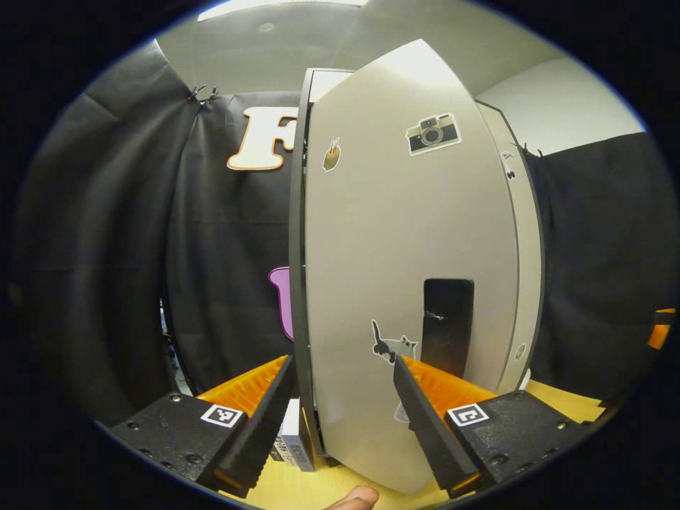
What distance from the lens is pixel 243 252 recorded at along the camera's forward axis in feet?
2.051

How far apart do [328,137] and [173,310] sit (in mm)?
645

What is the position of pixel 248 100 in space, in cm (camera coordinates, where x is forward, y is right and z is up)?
(61.5, -35.2, 66.5)

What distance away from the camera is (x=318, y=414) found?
28.7 cm

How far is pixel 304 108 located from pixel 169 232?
0.534 metres

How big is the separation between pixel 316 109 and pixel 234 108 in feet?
1.886

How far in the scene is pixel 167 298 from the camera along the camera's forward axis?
1.671 feet

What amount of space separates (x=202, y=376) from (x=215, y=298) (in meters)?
0.316

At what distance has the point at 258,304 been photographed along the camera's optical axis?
629 mm

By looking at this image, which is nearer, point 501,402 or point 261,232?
point 501,402

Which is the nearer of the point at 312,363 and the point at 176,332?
the point at 312,363

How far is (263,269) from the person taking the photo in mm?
638

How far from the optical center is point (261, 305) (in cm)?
63.1

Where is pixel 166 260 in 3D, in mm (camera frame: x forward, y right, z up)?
(518, -507, -15)

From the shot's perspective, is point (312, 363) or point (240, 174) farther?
point (240, 174)

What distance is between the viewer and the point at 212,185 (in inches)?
23.64

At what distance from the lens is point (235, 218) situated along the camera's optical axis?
2.037ft
